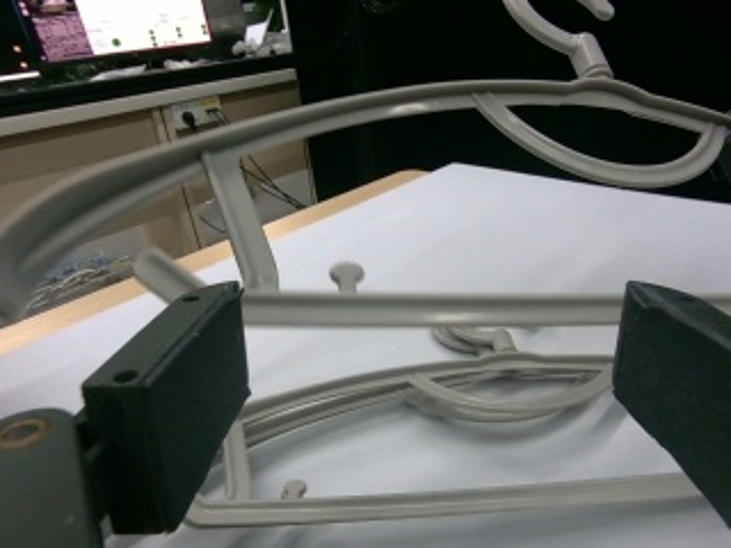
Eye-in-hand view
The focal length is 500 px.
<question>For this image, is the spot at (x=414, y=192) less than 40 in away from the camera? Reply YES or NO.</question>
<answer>YES.</answer>
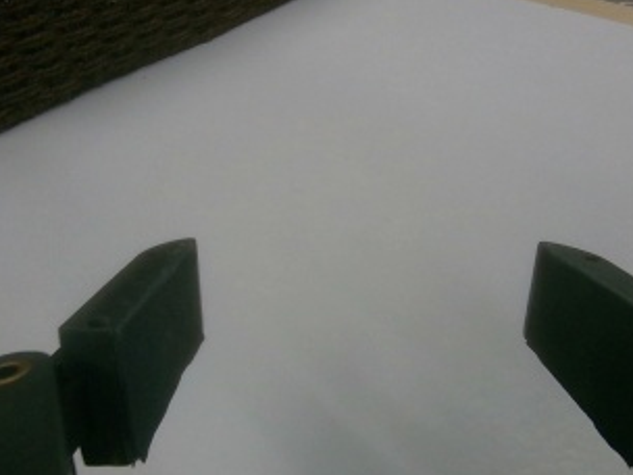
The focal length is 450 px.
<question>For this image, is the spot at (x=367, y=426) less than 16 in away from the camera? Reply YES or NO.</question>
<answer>YES.</answer>
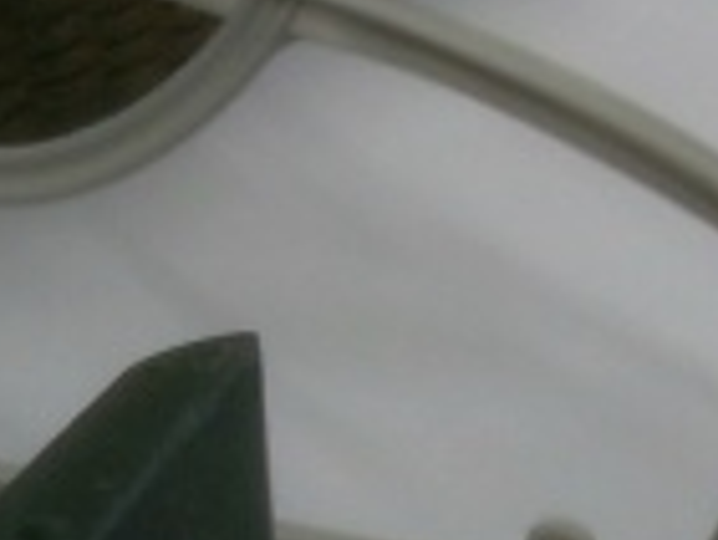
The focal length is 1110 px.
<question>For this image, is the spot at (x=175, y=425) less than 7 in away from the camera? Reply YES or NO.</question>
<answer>YES.</answer>
